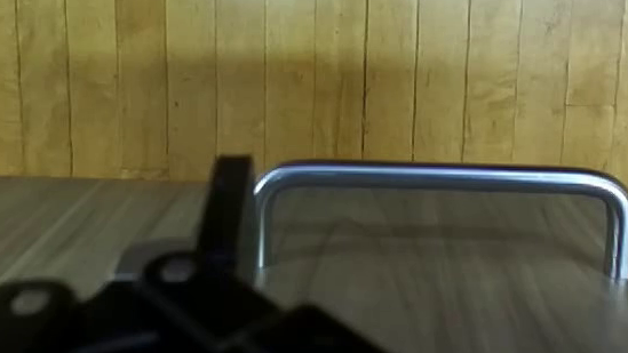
Please report how much more distance separates the camera from the spot at pixel (152, 80) than from the metal drawer handle near (443, 177). In centimeters, please. Roughly is fine. Just the number.
76
Please report how much more distance separates the camera from the spot at pixel (40, 38) than from the spot at pixel (627, 233). In centimeters, please. Roughly is fine. Just the number.
75
Please report how much more distance separates the camera from the spot at pixel (52, 91) than from the spot at pixel (157, 299). In centimeters, please. Roughly is fine. Just the number.
88
Please report how much more distance separates the camera from the spot at pixel (61, 73) than from the spot at pixel (367, 344). In centimeters, please. Roughly is fine. Just the number.
89
Distance between the metal drawer handle near (443, 177) and the spot at pixel (61, 73) please
In centimeters, please. Roughly is fine. Just the number.
84
